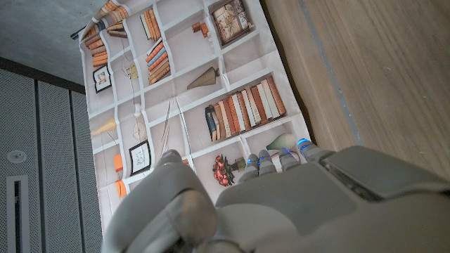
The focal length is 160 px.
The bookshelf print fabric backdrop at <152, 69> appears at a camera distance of sixty-six centimetres.
